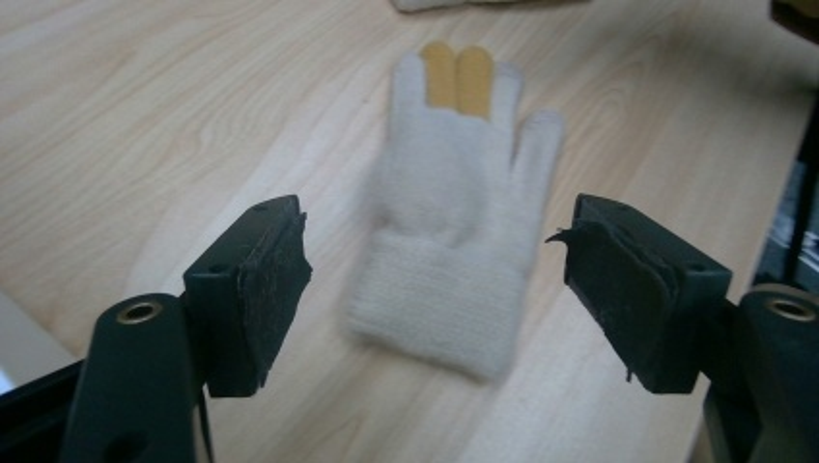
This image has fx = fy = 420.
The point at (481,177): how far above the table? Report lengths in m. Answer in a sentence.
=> It's 0.020 m up.
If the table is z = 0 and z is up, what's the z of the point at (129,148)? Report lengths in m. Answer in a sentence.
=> Its height is 0.000 m.
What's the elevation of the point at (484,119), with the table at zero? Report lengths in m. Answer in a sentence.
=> It's 0.017 m up.
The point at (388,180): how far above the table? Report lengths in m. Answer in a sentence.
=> Its height is 0.026 m.
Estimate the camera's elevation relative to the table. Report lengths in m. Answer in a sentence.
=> It's 0.186 m up.
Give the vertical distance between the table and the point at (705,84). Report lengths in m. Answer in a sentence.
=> It's 0.000 m up.
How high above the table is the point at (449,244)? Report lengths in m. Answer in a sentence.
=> It's 0.017 m up.
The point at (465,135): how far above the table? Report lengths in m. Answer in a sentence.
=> It's 0.024 m up.
